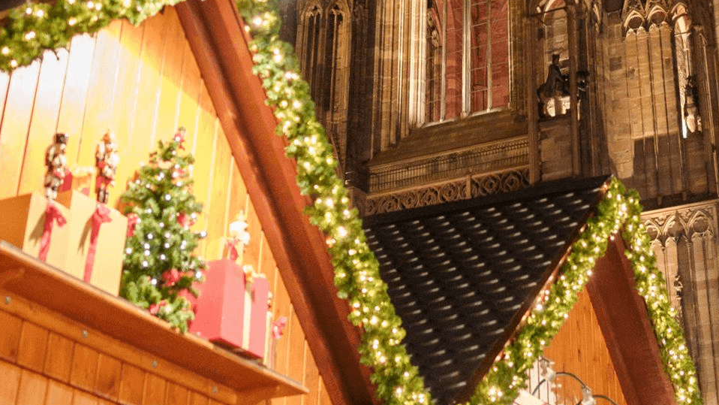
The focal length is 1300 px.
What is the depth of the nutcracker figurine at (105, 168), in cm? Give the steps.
Endpoints: (105, 132), (106, 203)
Actual span ≈ 33.3 cm
Span in pixels = √((106 - 105)² + (203 - 132)²) = 71 px
Depth = focal length · actual span / span in pixels = 1300 · 33.3 / 71 = 609.7 cm
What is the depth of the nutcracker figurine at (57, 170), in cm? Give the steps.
Endpoints: (55, 133), (55, 199)
Actual span ≈ 29.4 cm
Span in pixels = 199 - 133 = 66 px
Depth = focal length · actual span / span in pixels = 1300 · 29.4 / 66 = 579.1 cm
